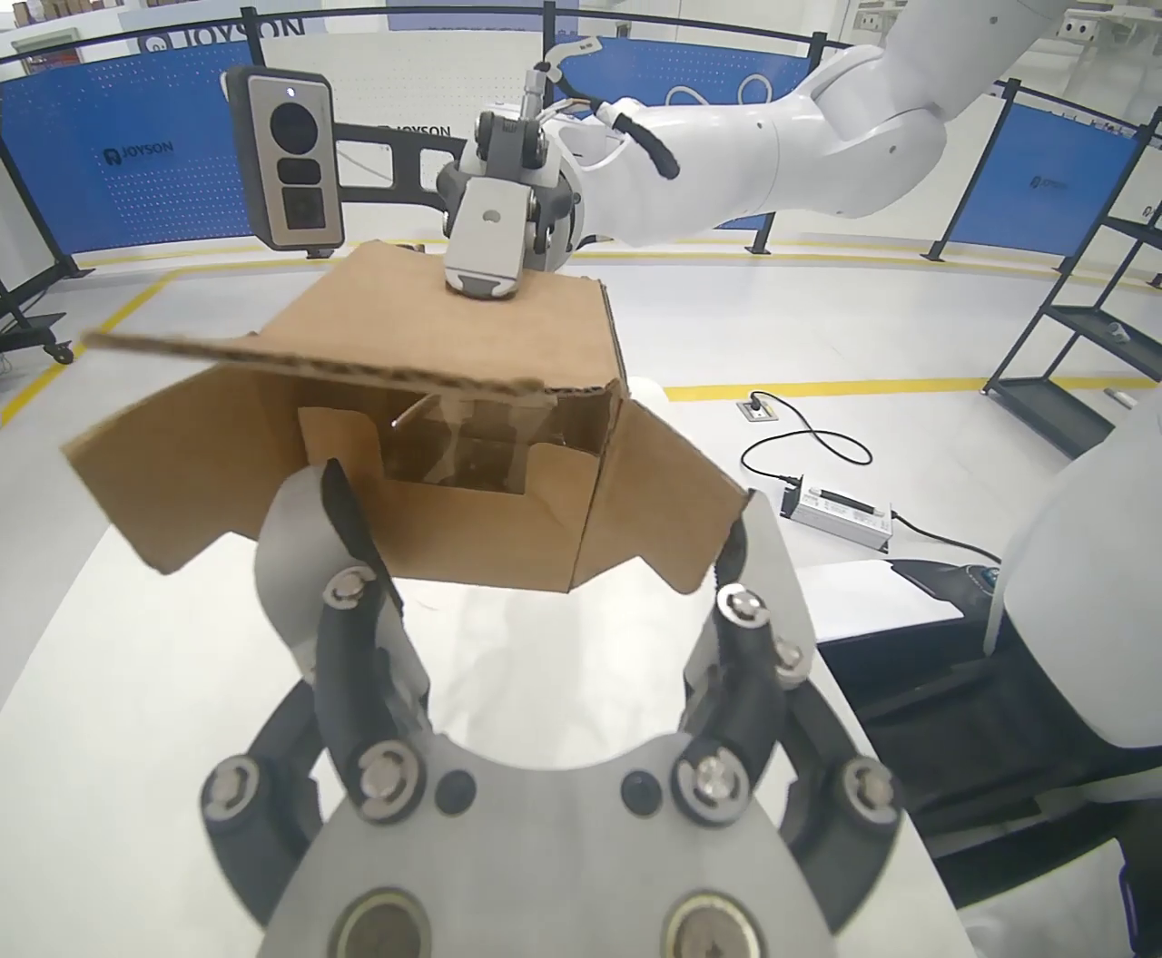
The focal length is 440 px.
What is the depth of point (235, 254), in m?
2.549
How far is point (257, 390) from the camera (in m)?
0.093
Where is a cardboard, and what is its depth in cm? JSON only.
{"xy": [510, 374], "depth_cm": 9.0}
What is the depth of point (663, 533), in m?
0.117
